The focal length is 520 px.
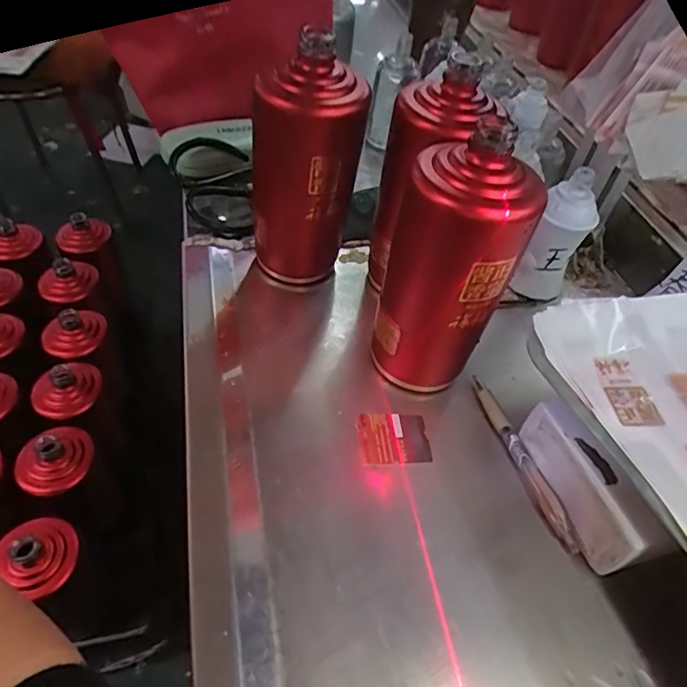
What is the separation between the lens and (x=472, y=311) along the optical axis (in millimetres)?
340

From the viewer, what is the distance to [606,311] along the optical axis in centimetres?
39.1

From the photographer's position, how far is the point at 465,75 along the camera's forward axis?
1.178ft

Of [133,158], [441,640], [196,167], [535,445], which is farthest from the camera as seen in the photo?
[133,158]

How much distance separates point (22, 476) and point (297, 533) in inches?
14.62

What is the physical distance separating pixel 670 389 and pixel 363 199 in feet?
1.093

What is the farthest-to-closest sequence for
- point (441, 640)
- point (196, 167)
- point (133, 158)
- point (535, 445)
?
point (133, 158) → point (196, 167) → point (535, 445) → point (441, 640)

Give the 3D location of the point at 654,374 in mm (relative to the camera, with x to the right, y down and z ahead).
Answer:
(225, 22, 376)

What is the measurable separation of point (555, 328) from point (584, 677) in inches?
8.39

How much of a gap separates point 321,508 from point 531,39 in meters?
0.937

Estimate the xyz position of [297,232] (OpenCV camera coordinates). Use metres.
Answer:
(-0.037, -0.089, 0.418)

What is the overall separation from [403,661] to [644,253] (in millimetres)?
457

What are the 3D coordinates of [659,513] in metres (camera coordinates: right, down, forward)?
(0.174, 0.094, 0.286)

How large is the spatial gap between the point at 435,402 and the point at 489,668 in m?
0.184

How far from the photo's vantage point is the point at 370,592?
0.995 ft

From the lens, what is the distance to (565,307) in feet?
1.246

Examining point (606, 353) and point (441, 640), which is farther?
point (606, 353)

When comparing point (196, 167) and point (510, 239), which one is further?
point (196, 167)

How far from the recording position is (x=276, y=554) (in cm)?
30.7

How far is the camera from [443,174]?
308 mm

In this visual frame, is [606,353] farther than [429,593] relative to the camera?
Yes

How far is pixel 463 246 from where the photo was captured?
31.8 centimetres

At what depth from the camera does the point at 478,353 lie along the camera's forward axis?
524 mm
